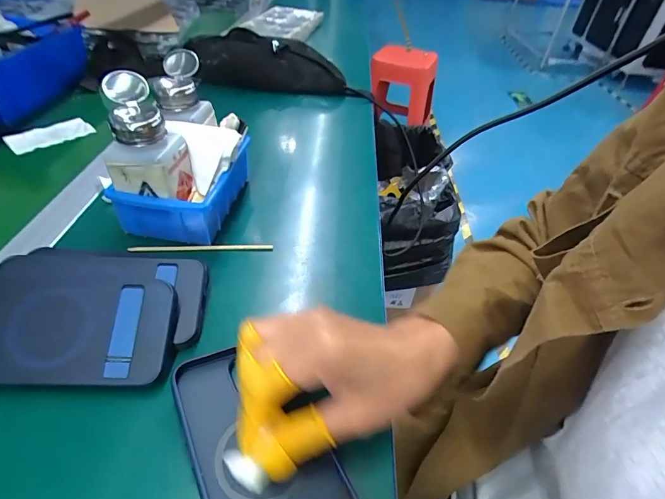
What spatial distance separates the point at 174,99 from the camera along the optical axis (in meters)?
0.358

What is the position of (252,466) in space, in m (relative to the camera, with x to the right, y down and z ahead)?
(-0.044, 0.120, 0.207)

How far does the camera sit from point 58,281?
271 mm

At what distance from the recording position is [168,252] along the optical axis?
0.350 meters

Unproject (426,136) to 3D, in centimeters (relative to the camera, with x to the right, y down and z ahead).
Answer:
(25.4, -30.3, 104.9)

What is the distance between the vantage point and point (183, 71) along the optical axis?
36.8cm

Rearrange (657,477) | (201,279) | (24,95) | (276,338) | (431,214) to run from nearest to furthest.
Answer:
(657,477) < (276,338) < (201,279) < (24,95) < (431,214)

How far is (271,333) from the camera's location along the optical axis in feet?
0.769

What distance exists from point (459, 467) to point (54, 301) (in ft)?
1.029

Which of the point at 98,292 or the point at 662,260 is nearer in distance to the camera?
the point at 662,260

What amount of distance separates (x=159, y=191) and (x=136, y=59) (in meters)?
0.564

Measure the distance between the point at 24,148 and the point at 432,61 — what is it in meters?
1.706

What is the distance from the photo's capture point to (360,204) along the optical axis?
44.2cm

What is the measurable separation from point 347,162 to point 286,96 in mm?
212

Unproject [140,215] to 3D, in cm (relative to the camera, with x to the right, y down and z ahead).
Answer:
(-16.8, -3.0, 33.4)

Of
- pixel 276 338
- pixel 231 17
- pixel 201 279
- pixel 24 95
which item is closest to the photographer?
pixel 276 338

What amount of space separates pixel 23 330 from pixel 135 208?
0.123 m

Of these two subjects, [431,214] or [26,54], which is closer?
[26,54]

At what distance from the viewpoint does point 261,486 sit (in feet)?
0.666

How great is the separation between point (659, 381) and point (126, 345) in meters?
0.297

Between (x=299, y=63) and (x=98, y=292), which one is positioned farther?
(x=299, y=63)

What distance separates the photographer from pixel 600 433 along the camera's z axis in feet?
0.642

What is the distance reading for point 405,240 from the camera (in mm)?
746
